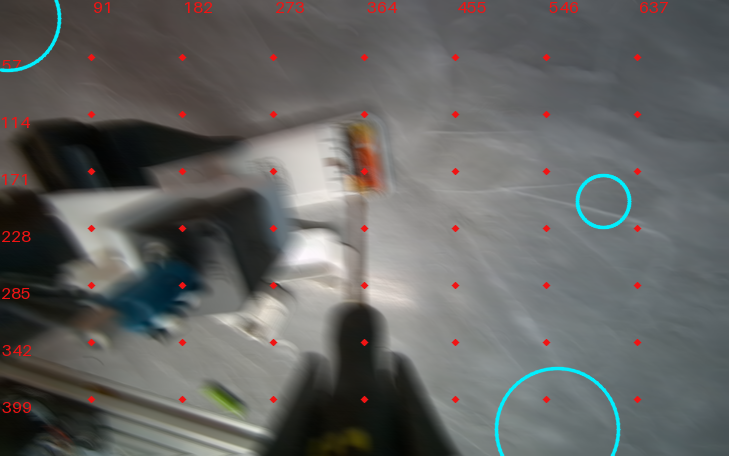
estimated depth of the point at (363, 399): 6.8 centimeters
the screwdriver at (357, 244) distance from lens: 14.4 centimeters
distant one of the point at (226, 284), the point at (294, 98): the point at (294, 98)
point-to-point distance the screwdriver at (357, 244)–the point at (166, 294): 9.2 centimeters
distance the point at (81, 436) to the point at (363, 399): 52.4 centimeters
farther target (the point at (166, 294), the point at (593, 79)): the point at (593, 79)
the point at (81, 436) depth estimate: 34.9 centimeters
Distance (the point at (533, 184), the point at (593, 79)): 6.6 centimeters
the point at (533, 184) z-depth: 18.0 centimeters
